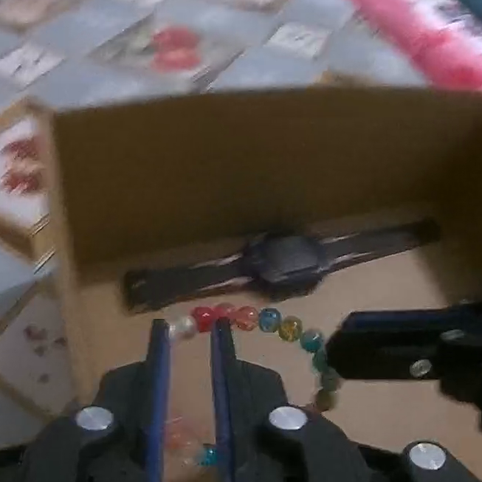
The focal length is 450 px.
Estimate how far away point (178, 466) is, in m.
0.20
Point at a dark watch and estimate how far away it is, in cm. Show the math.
Pixel: (283, 266)
Edges: (279, 233), (285, 298)
Apparent size = √((285 − 279)² + (298 − 233)²) = 65 px
Real size ≈ 4.1 cm
Depth = focal length × real size ÷ apparent size = 450 × 4.1 ÷ 65 = 28.4 cm
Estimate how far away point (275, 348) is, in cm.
24.9
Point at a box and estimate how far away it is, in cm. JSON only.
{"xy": [169, 180], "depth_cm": 24.0}
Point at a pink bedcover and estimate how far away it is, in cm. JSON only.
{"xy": [452, 60], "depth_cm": 47.0}
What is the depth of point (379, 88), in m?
0.23
